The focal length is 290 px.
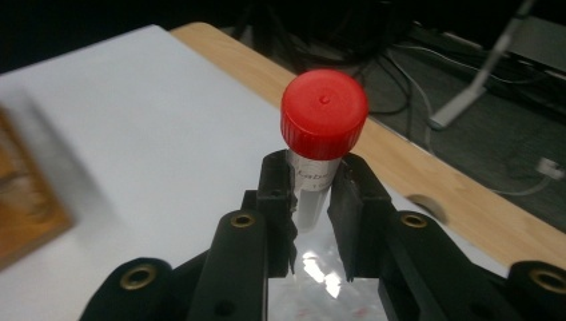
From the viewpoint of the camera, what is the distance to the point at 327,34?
143.3 cm

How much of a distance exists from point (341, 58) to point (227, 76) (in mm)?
1320

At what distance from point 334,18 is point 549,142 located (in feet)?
3.559

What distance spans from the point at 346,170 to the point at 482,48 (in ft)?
6.843

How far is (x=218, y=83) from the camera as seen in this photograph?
0.427m

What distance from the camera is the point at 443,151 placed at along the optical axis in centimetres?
118.6

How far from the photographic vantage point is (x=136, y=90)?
413mm

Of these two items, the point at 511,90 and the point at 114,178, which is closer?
the point at 114,178

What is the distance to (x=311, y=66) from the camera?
154.7 centimetres

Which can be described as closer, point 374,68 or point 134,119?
point 134,119

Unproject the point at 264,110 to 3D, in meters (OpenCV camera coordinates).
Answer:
(-0.023, -0.066, 0.389)

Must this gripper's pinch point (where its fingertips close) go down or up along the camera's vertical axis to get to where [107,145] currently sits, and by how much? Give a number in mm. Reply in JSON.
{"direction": "up", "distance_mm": 24}

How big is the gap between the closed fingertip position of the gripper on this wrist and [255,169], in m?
0.216

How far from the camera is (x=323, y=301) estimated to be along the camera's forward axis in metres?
0.230

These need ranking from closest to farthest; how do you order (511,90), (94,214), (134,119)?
(94,214)
(134,119)
(511,90)

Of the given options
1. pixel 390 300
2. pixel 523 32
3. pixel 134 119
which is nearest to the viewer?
pixel 390 300

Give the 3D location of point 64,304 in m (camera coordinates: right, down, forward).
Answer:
(-0.174, 0.115, 0.231)

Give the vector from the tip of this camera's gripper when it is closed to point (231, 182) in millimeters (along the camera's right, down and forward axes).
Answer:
(-63, 18, 199)

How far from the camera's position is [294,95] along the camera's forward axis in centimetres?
6.1

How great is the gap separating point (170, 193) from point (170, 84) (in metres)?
0.195

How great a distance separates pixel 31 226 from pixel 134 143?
0.128m

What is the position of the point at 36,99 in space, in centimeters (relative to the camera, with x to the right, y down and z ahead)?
(-33.7, -8.3, 39.5)

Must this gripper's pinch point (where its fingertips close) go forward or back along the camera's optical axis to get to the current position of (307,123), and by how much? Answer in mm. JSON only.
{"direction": "back", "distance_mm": 55}

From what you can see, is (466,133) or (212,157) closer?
(212,157)

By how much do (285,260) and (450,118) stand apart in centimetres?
142.6

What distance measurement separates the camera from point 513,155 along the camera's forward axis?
1.179m

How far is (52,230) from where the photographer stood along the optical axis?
259mm
